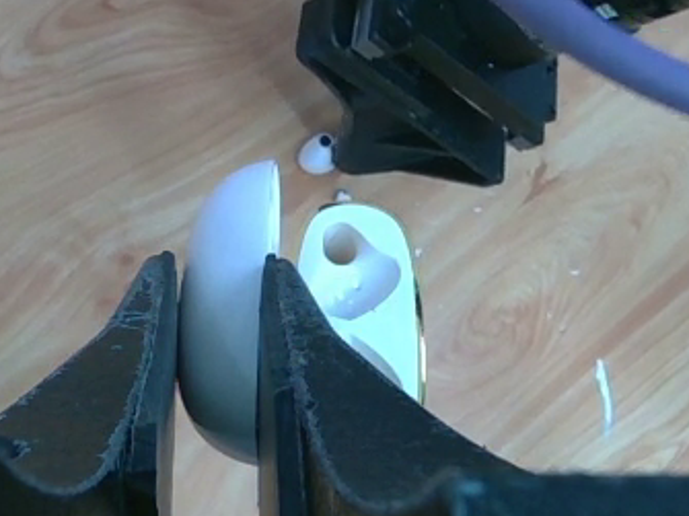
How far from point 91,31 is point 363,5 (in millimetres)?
148

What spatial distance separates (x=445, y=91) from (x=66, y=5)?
0.168m

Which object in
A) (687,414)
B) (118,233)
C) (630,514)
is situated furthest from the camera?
(687,414)

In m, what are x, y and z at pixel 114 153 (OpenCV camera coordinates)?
(-0.095, -0.043, 0.354)

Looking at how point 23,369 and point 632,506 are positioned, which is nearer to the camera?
point 632,506

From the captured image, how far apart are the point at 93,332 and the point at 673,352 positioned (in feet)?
0.871

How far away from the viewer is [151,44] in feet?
1.204

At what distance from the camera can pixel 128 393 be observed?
89 millimetres

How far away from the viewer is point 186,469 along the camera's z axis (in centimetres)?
34.6

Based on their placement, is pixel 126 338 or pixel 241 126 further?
pixel 241 126

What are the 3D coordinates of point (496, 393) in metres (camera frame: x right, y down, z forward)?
(0.063, 0.057, 0.400)

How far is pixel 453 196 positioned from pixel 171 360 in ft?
1.041

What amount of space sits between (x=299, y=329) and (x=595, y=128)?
1.183 ft

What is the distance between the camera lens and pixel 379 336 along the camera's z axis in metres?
0.154

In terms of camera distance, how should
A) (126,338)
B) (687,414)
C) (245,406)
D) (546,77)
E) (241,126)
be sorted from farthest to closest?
(687,414) → (241,126) → (546,77) → (245,406) → (126,338)

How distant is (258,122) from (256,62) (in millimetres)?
28

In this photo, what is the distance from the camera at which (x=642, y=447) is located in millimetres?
422

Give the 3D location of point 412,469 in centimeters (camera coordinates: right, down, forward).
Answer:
(0.5, 1.7, 7.4)

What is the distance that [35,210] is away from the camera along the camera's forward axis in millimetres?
339

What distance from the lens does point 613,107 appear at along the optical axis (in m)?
0.450

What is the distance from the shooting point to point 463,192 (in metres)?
0.410

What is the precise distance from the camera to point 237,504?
35.1cm

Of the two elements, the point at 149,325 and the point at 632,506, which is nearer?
the point at 632,506
